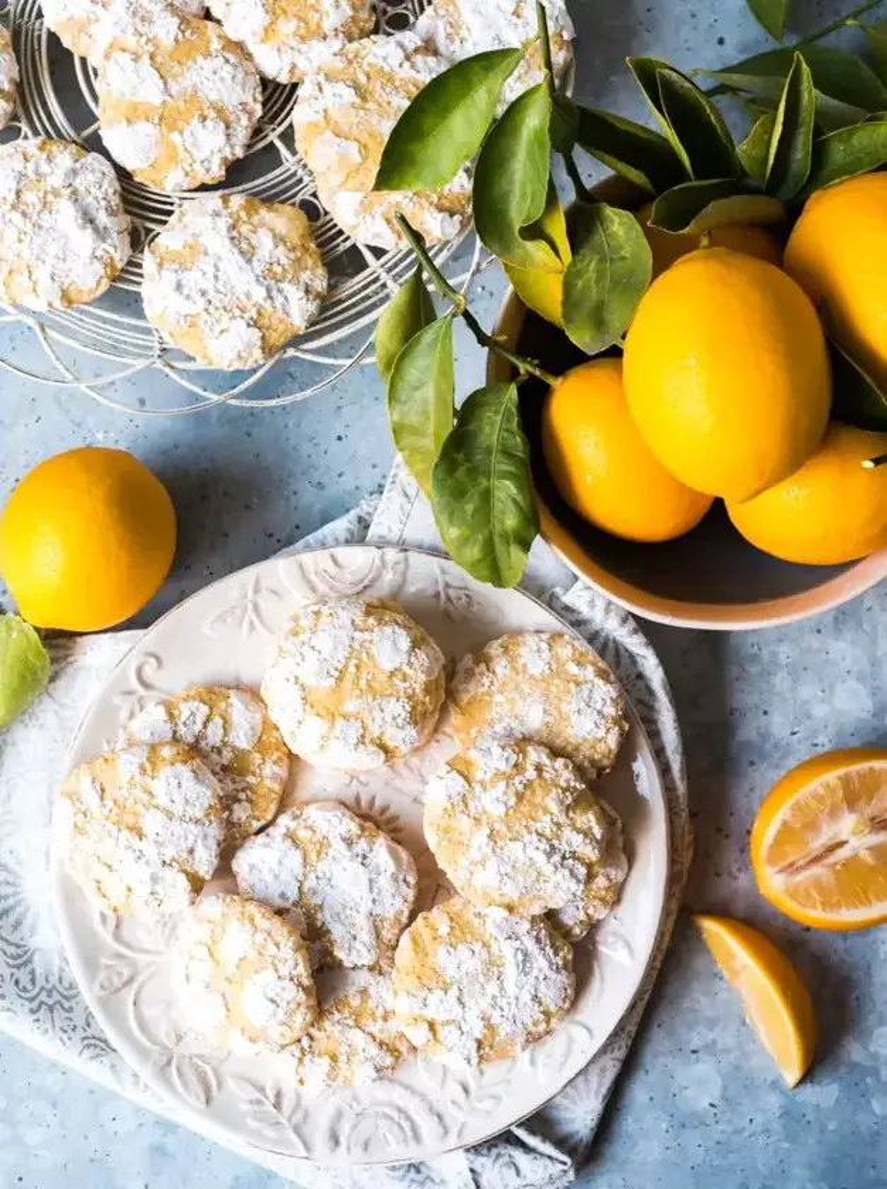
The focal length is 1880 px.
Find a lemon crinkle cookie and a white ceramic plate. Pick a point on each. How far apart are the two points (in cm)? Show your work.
Lemon crinkle cookie: at (361, 135), depth ~ 64.3 cm
White ceramic plate: at (396, 806), depth ~ 66.4 cm
Gap across the image ~ 23.2 cm
Depth gap = 66.4 - 64.3 = 2.1 cm
Total distance = sqrt(gap across the image**2 + depth gap**2) = sqrt(23.2**2 + 2.1**2) = 23.3 cm
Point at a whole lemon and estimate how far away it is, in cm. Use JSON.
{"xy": [729, 372], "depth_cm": 48.3}
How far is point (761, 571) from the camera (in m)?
0.568
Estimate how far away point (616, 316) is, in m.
0.509
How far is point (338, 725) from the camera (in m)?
0.632
